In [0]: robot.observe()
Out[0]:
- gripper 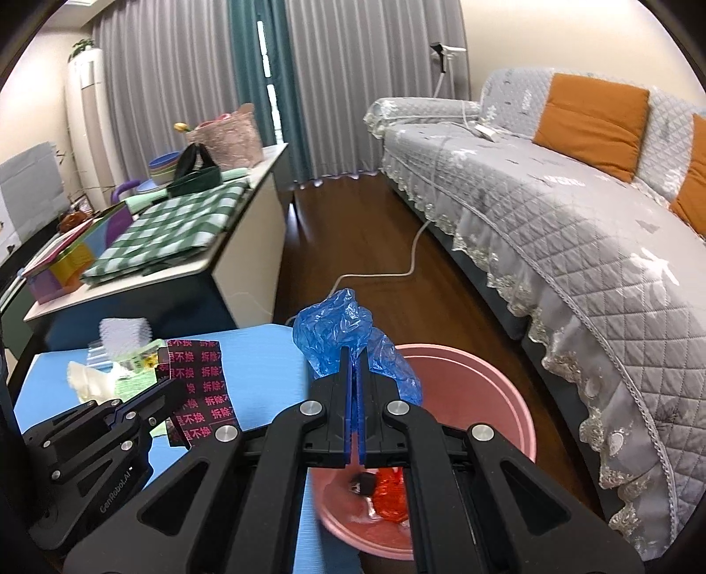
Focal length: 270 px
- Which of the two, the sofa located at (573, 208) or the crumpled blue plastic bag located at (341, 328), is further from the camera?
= sofa
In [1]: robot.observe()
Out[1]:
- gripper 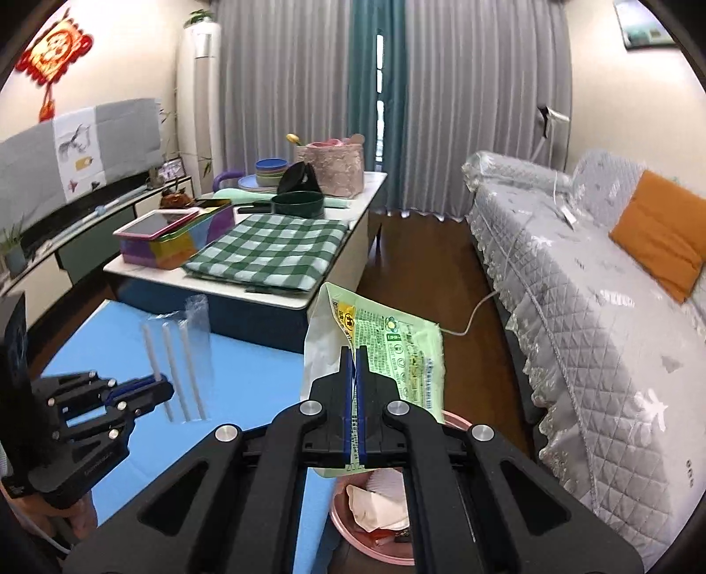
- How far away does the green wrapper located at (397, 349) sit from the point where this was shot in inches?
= 5.5
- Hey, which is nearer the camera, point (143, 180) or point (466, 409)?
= point (466, 409)
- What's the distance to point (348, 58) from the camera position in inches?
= 58.3
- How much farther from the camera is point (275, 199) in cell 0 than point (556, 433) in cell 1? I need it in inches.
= 14.5
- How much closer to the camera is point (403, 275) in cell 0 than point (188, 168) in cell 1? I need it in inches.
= 28.8
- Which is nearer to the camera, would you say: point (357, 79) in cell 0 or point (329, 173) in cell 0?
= point (357, 79) in cell 0
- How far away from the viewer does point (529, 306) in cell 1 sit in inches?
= 25.0
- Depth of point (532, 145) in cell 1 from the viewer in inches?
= 59.8
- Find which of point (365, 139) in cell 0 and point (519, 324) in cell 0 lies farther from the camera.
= point (365, 139) in cell 0
